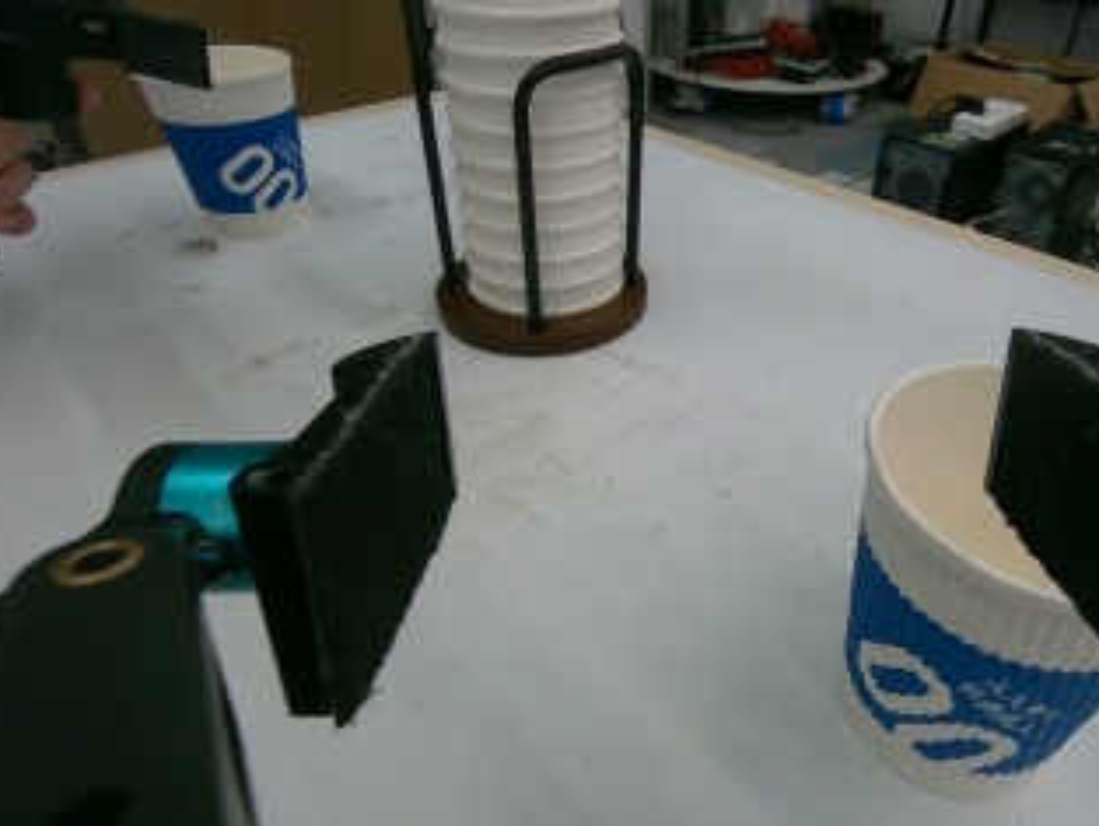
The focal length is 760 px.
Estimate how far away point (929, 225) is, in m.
0.492
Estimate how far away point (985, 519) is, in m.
0.216
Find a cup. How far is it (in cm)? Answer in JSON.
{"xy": [985, 673], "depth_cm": 15.4}
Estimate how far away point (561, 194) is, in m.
0.328
